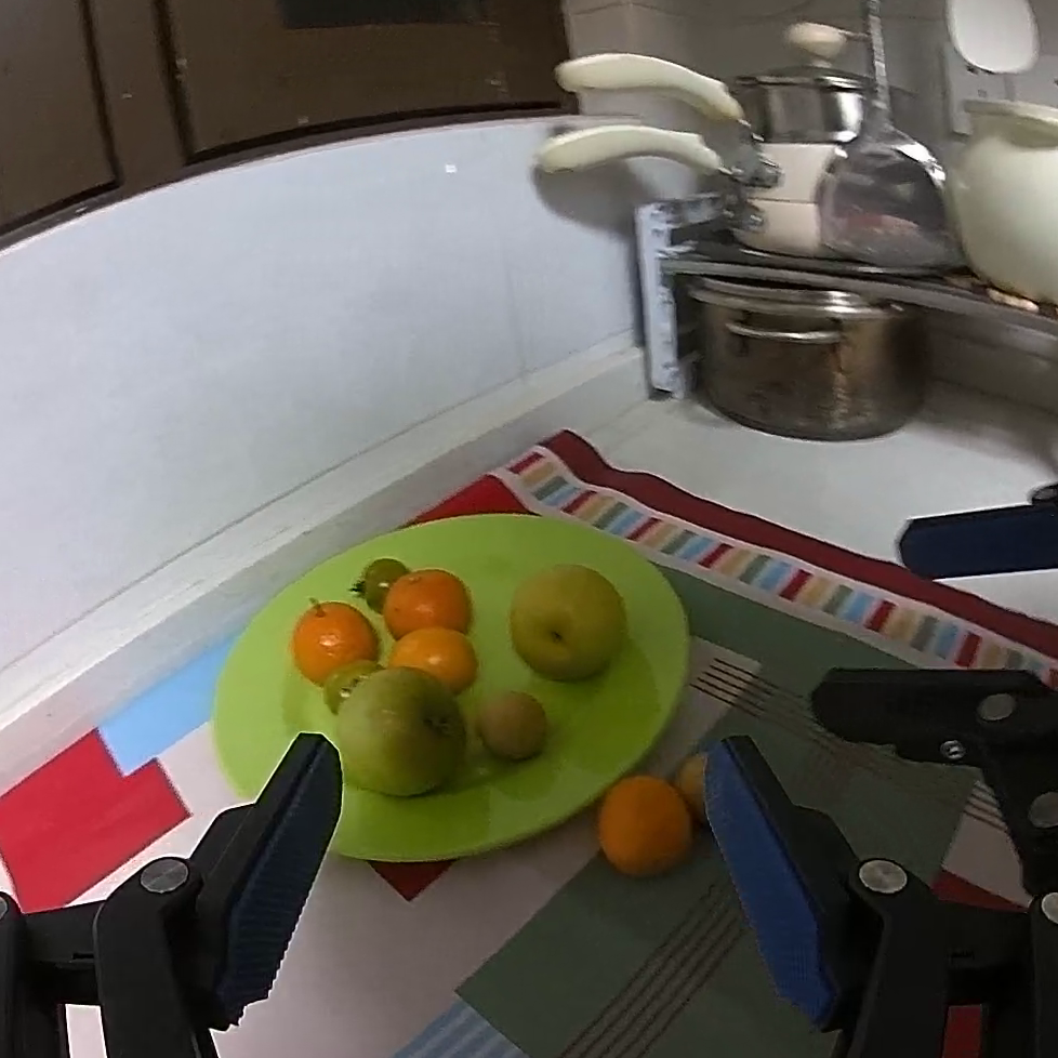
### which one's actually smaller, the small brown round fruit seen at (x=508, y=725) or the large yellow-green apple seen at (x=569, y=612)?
the small brown round fruit

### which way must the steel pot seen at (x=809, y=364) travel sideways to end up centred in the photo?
left

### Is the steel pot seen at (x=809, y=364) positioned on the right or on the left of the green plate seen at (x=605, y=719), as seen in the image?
right

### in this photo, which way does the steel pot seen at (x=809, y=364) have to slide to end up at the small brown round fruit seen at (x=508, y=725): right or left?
left

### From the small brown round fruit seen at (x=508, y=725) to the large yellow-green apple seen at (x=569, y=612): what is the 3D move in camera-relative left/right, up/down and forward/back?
right by 0.024 meters, up by 0.042 meters, forward by 0.019 meters

